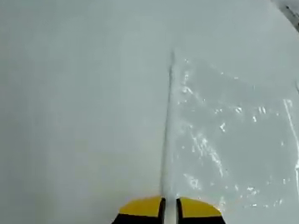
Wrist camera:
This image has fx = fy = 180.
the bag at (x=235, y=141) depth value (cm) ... 16.5
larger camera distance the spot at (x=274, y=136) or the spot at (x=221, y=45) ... spot at (x=221, y=45)
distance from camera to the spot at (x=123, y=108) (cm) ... 14.3
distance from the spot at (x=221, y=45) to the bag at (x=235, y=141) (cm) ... 14.9
